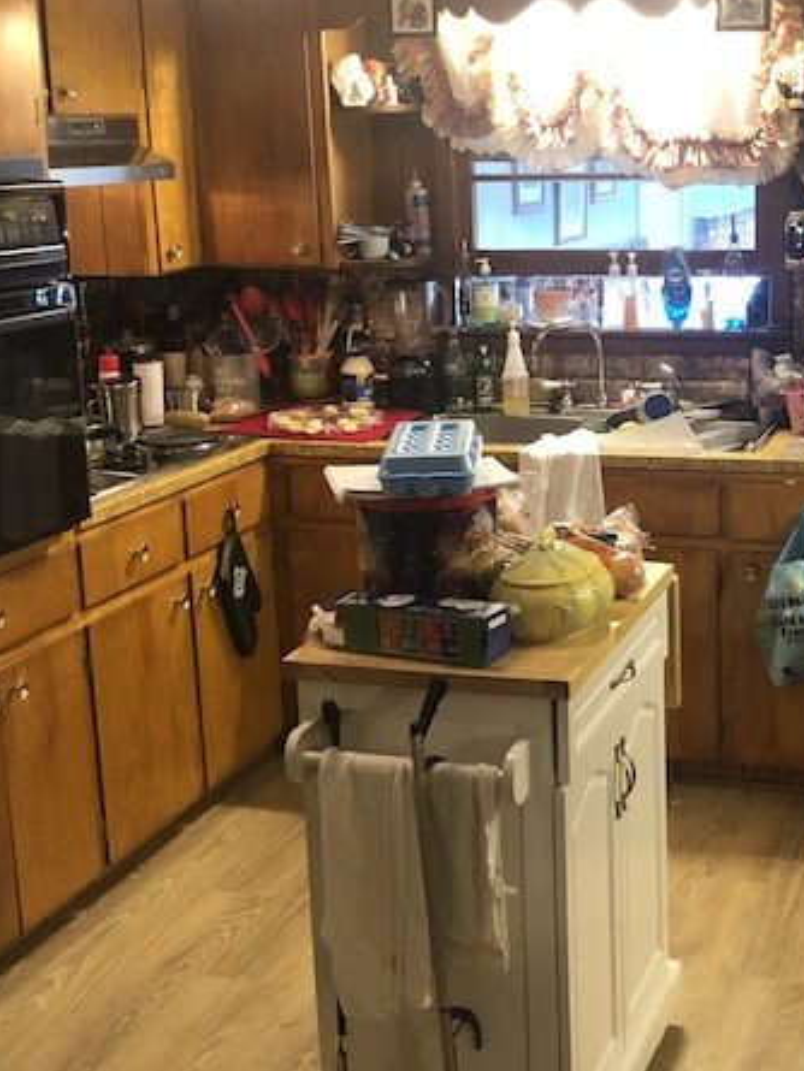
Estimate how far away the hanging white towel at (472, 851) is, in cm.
240.4
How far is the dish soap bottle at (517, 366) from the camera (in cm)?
465.0
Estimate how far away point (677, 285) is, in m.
4.668
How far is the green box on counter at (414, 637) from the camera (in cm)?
243.9
